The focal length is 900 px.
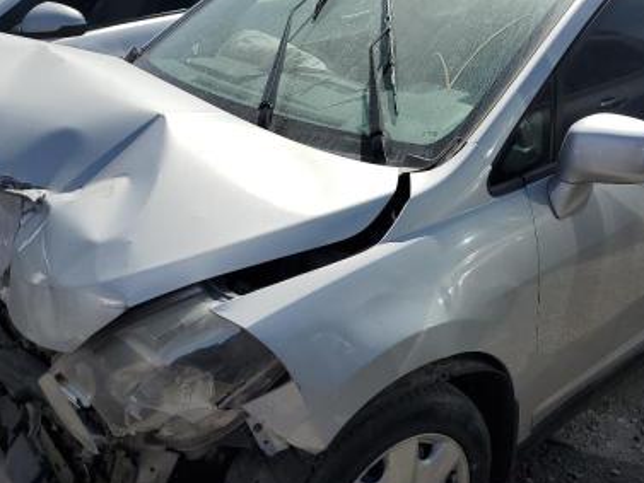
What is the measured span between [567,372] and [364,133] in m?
0.95

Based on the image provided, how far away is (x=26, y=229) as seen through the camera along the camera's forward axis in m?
2.17

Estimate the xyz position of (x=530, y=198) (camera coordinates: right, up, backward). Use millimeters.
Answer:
(554, 114, -2370)

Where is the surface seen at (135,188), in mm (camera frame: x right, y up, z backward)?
(-434, 124, -2159)

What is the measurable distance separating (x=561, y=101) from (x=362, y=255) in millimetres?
810

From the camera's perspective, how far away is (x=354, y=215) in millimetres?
2116

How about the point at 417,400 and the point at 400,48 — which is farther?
the point at 400,48

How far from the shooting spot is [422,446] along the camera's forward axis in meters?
2.25

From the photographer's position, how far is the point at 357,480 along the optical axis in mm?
2119

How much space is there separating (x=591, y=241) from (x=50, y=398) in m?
1.48

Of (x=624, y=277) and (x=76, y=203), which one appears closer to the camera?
(x=76, y=203)

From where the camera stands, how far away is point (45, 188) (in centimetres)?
226

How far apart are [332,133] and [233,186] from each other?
16.7 inches

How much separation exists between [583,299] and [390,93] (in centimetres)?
81

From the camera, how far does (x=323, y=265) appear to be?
209 centimetres

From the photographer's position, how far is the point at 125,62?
3.20m

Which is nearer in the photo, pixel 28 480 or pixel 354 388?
pixel 354 388

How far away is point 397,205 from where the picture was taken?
2.18 metres

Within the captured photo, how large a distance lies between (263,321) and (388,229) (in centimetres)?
43

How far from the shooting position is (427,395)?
2.17 meters

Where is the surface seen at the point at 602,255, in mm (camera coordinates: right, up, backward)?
(808, -40, -2556)
